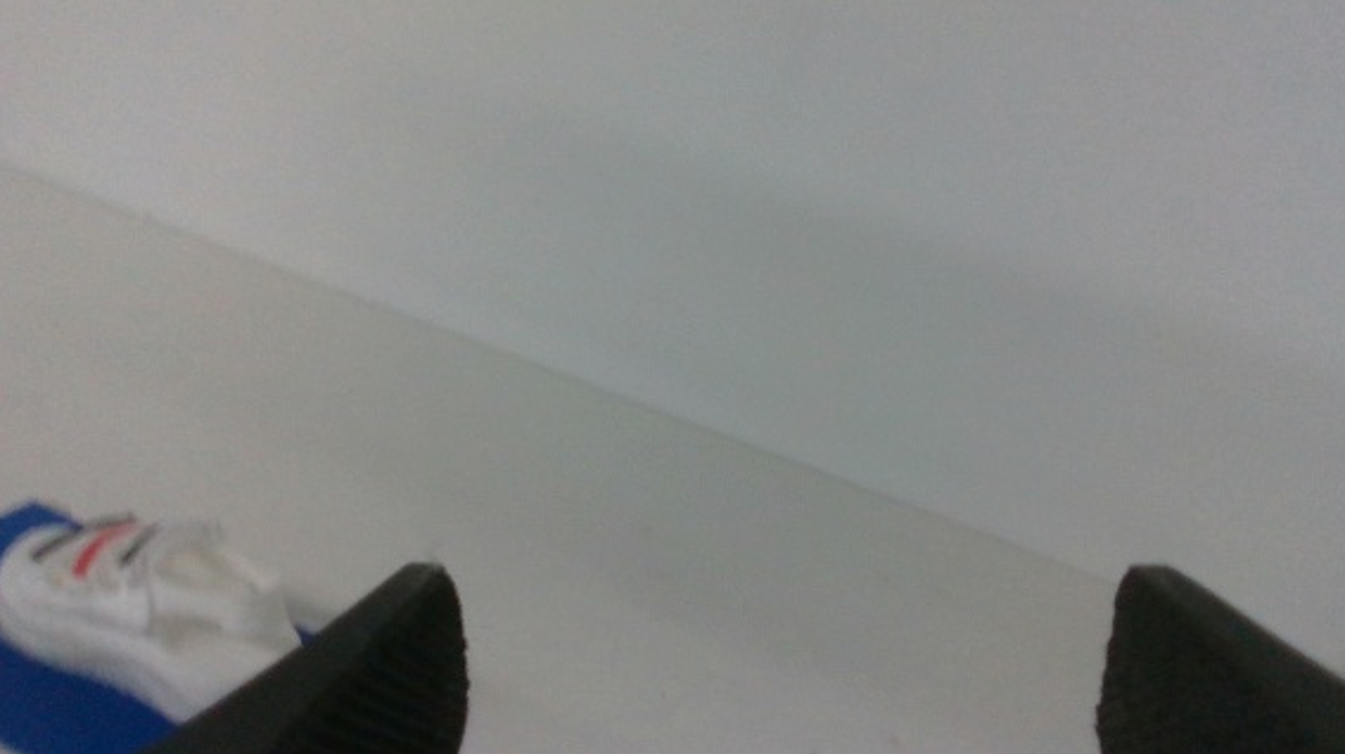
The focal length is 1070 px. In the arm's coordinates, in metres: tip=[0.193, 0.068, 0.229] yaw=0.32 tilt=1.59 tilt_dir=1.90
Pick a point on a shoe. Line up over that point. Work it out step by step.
Shoe: at (131, 605)
Spot straight below the gripper: below the picture
Error right in the picture ≈ -0.166 m
Error up in the picture ≈ 0.195 m
Picture right, in the arm's axes = (cos(yaw), sin(yaw)) = (cos(0.32), sin(0.32)) = (0.949, 0.315)
Picture up, in the arm's axes = (-sin(yaw), cos(yaw)) = (-0.315, 0.949)
Move = error right × picture right + error up × picture up = -0.166 × (0.949, 0.315) + 0.195 × (-0.315, 0.949) = (-0.219, 0.133) m
Target = tip + move = (0.193, 0.068) + (-0.219, 0.133) = (-0.026, 0.201) m
Distance to move = √((-0.219)² + 0.133²) = 0.256 m
Already lined up (within 0.02 m)? 0.256 ≥ 0.02, so no
